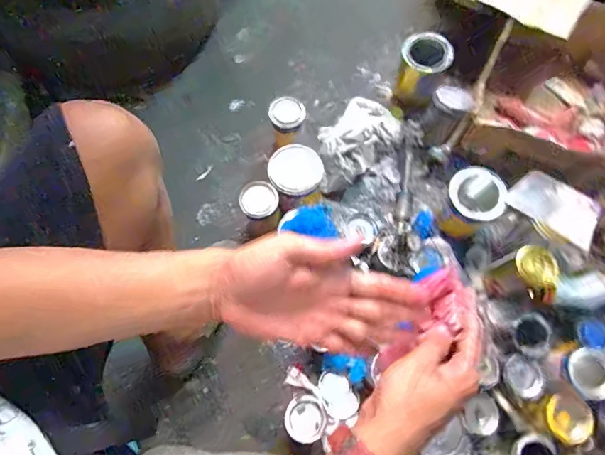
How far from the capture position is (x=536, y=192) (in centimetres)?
75.1

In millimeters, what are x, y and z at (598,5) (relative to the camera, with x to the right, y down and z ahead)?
(633, -474, 866)

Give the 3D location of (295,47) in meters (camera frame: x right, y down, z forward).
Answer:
(-0.018, -0.471, 1.061)

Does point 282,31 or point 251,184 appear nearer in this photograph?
point 251,184

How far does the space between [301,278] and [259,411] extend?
531 mm

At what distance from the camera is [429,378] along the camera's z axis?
0.344 meters

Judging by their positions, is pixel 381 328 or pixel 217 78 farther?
pixel 217 78

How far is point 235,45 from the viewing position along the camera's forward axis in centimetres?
102.8

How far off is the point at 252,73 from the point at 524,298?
0.799 meters

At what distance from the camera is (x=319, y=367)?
30.88 inches

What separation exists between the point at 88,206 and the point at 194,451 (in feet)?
1.701

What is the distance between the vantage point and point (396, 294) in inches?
13.61

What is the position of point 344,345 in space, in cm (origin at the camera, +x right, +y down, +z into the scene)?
(3.9, 10.8, 37.1)

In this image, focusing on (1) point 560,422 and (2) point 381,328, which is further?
(1) point 560,422

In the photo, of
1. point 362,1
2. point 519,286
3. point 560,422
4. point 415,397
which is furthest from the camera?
point 362,1

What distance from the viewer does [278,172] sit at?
0.786 meters

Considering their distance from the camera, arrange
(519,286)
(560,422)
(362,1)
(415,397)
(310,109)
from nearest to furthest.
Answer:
(415,397)
(560,422)
(519,286)
(310,109)
(362,1)

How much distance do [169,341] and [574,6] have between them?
3.513ft

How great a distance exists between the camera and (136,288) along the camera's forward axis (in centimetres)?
34.3

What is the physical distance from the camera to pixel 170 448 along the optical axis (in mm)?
726

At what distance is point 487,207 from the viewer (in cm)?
75.9

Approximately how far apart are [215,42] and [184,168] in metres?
0.349

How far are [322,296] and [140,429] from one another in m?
0.577
